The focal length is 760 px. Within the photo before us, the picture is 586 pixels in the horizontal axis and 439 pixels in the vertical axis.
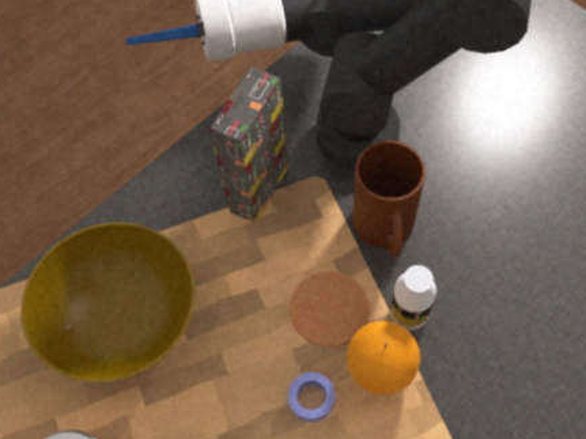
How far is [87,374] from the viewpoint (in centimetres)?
81.0

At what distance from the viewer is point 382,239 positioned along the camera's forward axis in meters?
0.888

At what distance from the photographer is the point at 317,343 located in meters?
0.849

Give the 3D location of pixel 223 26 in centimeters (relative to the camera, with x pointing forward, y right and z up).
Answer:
(90.2, -8.0, 22.4)

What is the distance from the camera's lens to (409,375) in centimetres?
77.8

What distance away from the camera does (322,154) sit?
96.5 centimetres

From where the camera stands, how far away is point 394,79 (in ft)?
2.668

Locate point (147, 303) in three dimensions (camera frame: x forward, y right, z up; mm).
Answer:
(880, -165, -96)

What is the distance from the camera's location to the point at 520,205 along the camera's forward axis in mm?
925

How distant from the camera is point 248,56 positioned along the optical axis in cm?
191.5

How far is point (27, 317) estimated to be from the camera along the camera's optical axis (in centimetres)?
82.1

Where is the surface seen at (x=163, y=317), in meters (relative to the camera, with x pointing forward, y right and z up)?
(0.869, -0.145, -0.111)
